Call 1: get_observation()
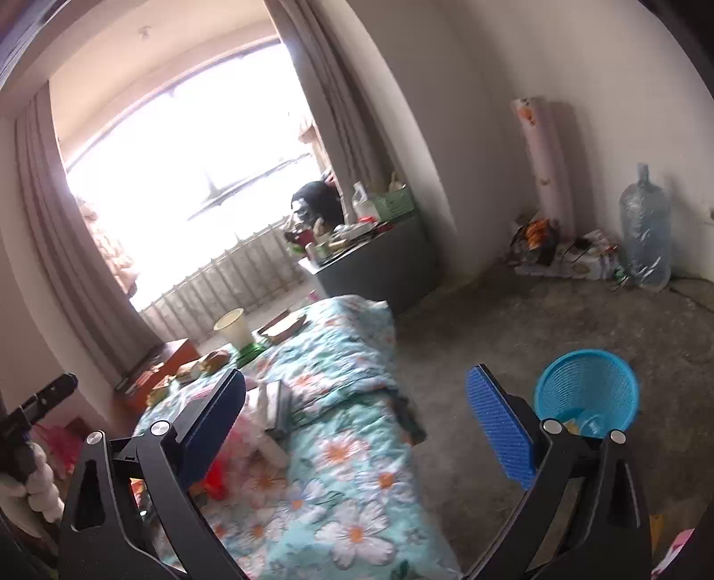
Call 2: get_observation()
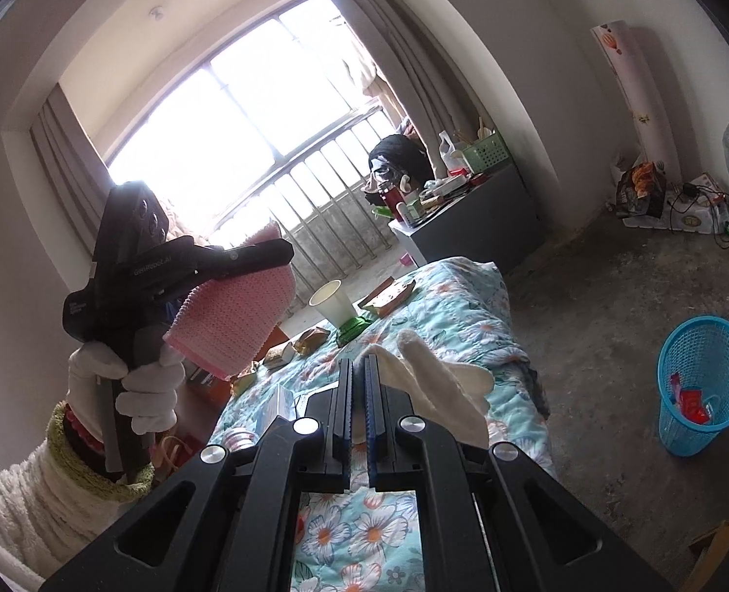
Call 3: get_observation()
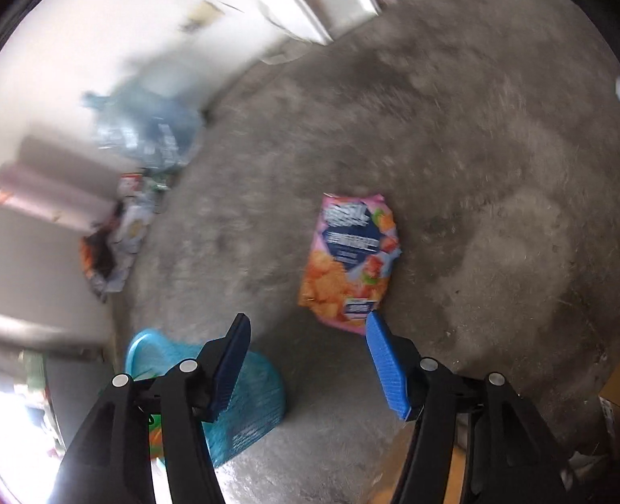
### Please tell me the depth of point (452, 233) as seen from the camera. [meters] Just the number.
0.31

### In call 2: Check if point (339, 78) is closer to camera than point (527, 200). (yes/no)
No

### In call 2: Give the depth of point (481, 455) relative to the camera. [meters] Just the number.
0.07

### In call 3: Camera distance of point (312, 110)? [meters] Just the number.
0.49

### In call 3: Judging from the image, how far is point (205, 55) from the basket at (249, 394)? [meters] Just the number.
1.03

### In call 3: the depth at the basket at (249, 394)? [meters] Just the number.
0.29

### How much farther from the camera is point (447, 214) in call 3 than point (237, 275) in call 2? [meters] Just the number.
0.14

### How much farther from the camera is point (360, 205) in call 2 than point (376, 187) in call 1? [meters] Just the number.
1.08

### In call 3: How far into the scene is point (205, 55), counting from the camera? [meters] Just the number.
0.64

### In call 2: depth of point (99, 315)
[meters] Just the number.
0.14

